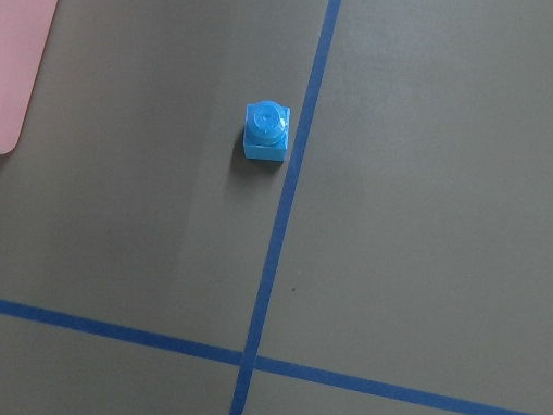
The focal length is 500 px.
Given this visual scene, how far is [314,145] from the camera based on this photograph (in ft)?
1.29

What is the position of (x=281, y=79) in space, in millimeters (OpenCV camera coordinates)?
(4, -102, 400)

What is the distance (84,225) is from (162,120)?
9.9cm

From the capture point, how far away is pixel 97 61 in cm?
39.7

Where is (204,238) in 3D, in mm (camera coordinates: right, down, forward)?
(-54, 23, 383)

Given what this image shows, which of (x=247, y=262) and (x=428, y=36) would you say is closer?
(x=247, y=262)

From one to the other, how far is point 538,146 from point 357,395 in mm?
245

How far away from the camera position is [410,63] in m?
0.41

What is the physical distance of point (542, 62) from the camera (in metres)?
0.41

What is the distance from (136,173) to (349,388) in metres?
0.23

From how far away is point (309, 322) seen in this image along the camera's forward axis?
1.237 ft

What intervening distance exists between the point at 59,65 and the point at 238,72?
0.454ft

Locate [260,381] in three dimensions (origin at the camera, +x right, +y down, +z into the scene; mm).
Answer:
(-12, 128, 371)

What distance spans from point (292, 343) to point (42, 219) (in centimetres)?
20.7

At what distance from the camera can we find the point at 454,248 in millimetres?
387

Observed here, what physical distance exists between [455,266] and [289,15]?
0.790 feet

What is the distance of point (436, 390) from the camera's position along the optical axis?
373 millimetres

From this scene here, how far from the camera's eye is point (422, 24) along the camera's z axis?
41.0 cm

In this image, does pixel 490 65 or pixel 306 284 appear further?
pixel 490 65

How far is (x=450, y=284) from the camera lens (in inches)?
15.10
